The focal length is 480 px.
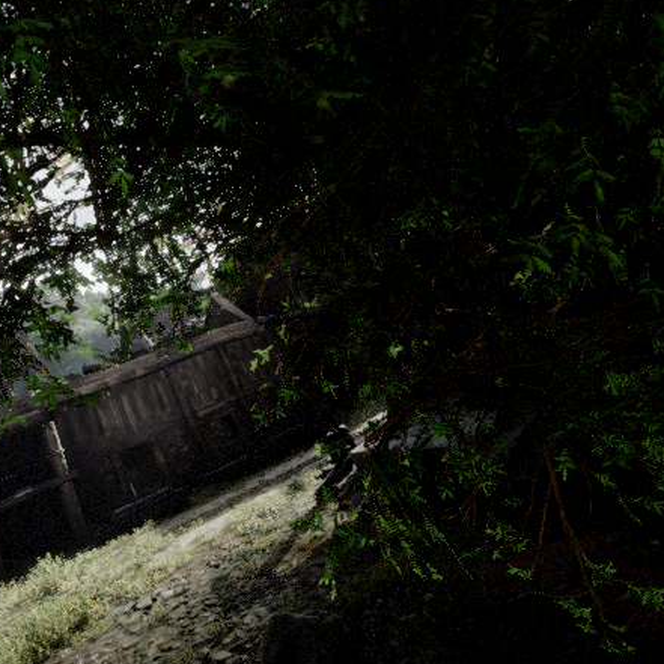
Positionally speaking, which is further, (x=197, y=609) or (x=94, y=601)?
(x=94, y=601)

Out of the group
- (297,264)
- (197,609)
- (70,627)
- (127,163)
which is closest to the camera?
(127,163)

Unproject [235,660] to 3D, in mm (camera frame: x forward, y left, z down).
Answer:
(6581, 1252, 4257)

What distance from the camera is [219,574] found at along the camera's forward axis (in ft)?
32.0

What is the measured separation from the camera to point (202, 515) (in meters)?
14.3

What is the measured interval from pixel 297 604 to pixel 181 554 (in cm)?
532

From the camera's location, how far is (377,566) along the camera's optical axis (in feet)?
24.9

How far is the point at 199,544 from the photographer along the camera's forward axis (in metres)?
11.9

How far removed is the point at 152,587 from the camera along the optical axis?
10253 millimetres

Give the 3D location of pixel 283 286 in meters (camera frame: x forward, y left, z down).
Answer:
(25.65, 2.56, -2.46)

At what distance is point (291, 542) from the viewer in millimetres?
10025

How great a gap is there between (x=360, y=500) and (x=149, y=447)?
40.0ft

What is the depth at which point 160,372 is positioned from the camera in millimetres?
20738

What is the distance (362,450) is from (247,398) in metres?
11.9

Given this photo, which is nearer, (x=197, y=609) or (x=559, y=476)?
(x=559, y=476)

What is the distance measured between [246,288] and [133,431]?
11987 mm

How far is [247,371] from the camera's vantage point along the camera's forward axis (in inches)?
886

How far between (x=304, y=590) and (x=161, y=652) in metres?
2.25

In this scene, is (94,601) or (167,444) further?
(167,444)

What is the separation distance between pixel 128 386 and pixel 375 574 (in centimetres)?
1569

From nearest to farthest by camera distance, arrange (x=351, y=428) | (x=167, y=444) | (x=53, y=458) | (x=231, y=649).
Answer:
1. (x=231, y=649)
2. (x=53, y=458)
3. (x=351, y=428)
4. (x=167, y=444)

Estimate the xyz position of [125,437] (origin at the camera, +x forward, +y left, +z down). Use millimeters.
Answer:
(19511, 8165, 4124)

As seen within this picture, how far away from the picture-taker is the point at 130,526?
15791mm
